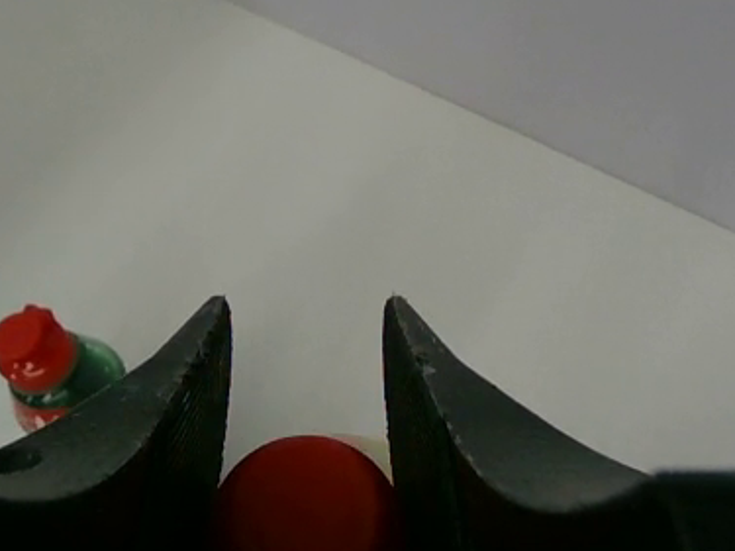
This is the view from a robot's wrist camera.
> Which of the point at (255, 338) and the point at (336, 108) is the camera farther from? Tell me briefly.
The point at (336, 108) is more distant.
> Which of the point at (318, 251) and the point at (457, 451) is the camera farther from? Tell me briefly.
The point at (318, 251) is more distant.
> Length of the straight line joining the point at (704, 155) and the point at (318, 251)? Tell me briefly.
Straight line: 26.6 centimeters.
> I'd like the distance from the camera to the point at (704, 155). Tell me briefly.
Its depth is about 50.6 centimeters.
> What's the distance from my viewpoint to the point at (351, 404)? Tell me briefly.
That's 49.9 centimeters.
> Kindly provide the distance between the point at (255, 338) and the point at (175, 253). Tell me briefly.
approx 9.2 centimeters
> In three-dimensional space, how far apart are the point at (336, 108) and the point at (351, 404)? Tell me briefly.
Straight line: 24.5 centimeters.
